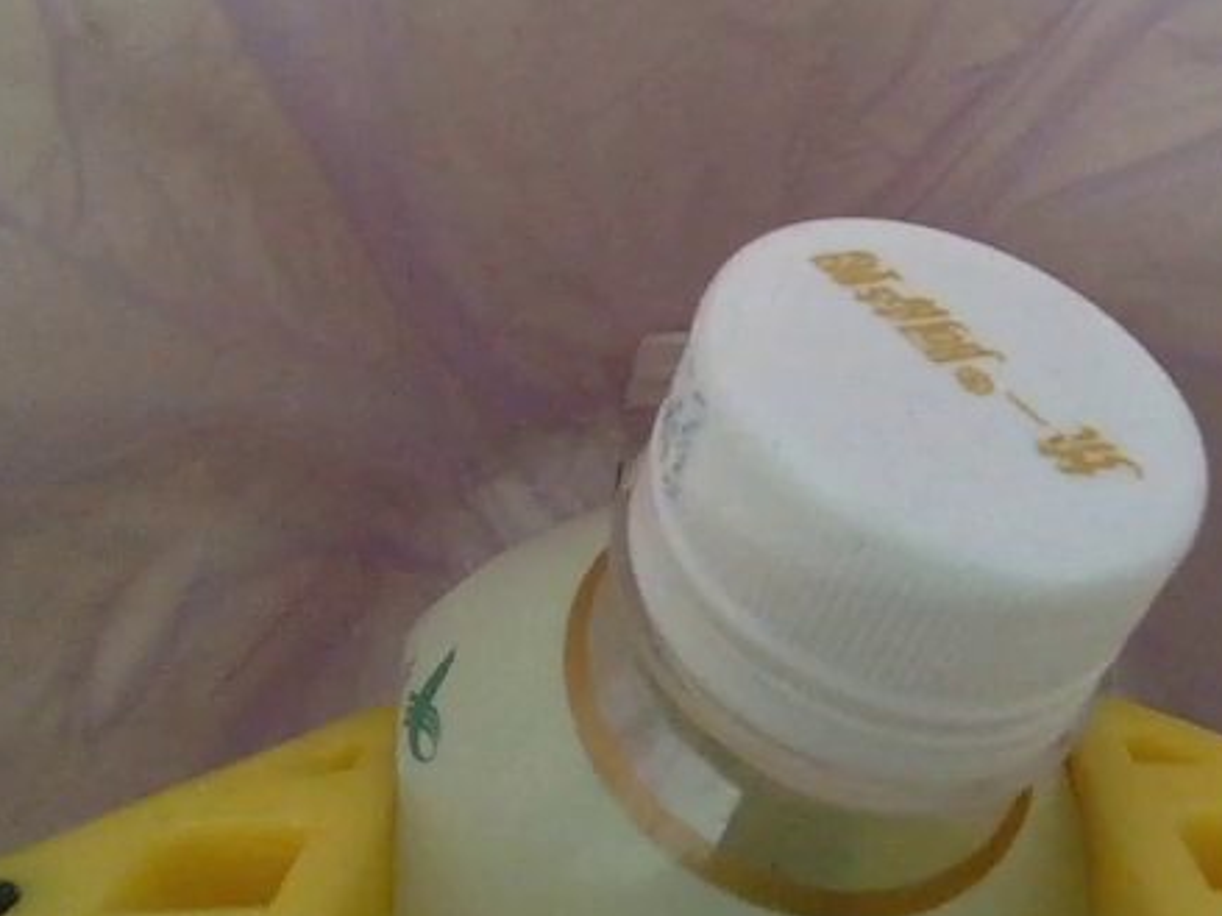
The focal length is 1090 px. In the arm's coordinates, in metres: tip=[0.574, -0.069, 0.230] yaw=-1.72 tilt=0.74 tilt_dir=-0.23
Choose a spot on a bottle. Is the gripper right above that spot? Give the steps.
Bottle: pixel (736, 739)
Where the gripper would land: (742, 763)
Gap right in the picture ≈ -0.003 m
Gap up in the picture ≈ 0.004 m
Picture right, in the arm's axes = (cos(yaw), sin(yaw)) = (cos(-1.72), sin(-1.72)) = (-0.149, -0.989)
Picture up, in the arm's axes = (-sin(yaw), cos(yaw)) = (0.989, -0.149)
Move = gap right × picture right + gap up × picture up = -0.003 × (-0.149, -0.989) + 0.004 × (0.989, -0.149) = (0.004, 0.002) m
Goal = tip + move = (0.574, -0.069) + (0.004, 0.002) = (0.578, -0.067) m
Length of the move = √(0.004² + 0.002²) = 0.004 m
Lined up (within 0.02 m)? 0.004 < 0.02, so yes
